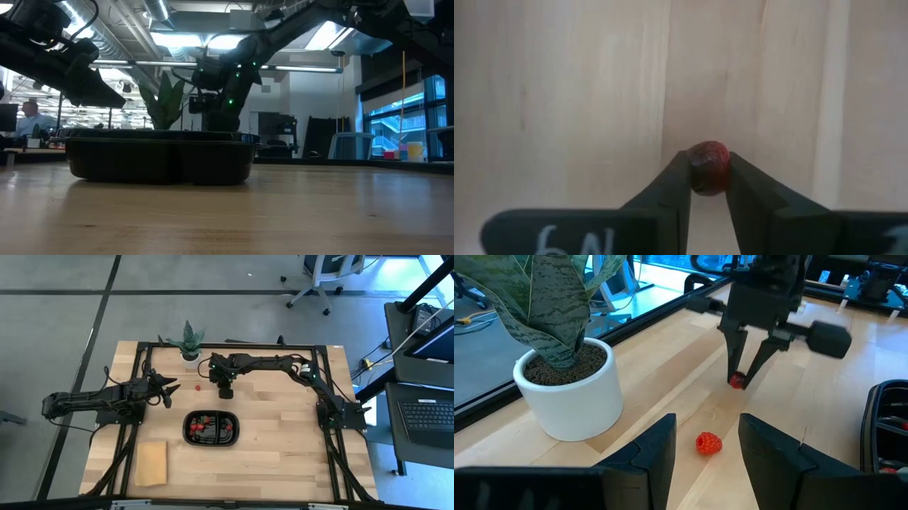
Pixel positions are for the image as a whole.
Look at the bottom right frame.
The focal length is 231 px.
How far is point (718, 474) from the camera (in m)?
0.22
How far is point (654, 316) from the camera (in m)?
0.45
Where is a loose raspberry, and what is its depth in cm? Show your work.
Position in the image: (709, 442)
Endpoints: (696, 444), (722, 444)
Apparent span = 722 − 696 = 26 px
Physical span ≈ 2.6 cm
Depth = focal length × physical span ÷ apparent span = 231 × 2.6 ÷ 26 = 23.1 cm
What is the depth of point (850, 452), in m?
0.24
